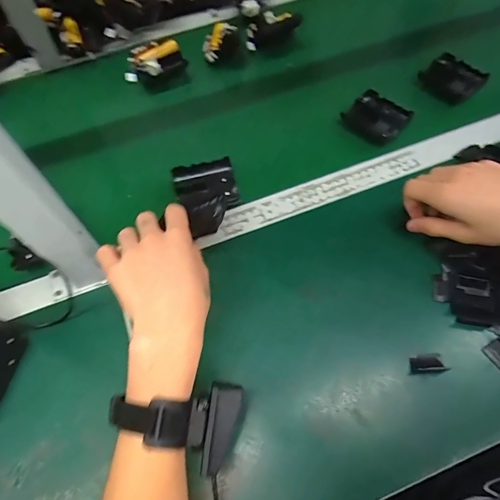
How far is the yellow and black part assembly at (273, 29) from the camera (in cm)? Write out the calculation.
Opposite edges: (246, 36), (302, 16)
Physical size ≈ 10.0 cm
Size in pixels = sqrt((302 - 246)^2 + (36 - 16)^2) = 59 px
Focal length ≈ 370 px
Distance = focal length * physical size / size in pixels = 370 * 10.0 / 59 = 62.7 cm
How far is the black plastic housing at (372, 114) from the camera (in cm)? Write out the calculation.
Opposite edges: (351, 105), (401, 132)
Physical size ≈ 8.1 cm
Size in pixels = sqrt((401 - 351)^2 + (132 - 105)^2) = 57 px
Distance = focal length * physical size / size in pixels = 370 * 8.1 / 57 = 52.6 cm
